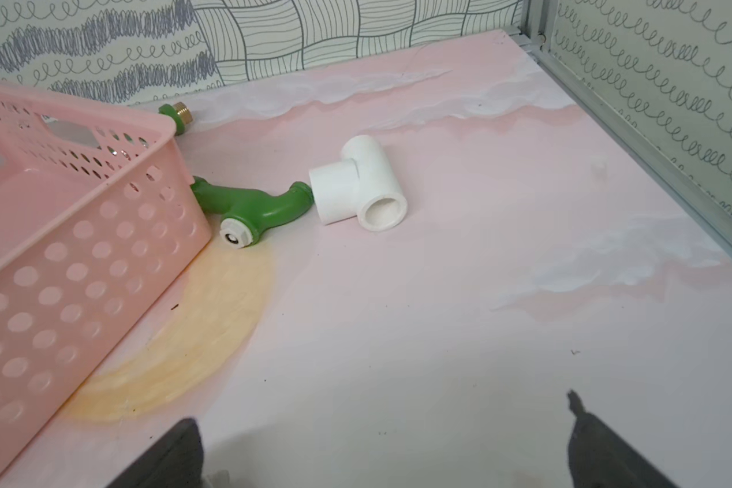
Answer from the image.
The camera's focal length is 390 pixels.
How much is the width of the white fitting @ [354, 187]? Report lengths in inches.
2.2 in
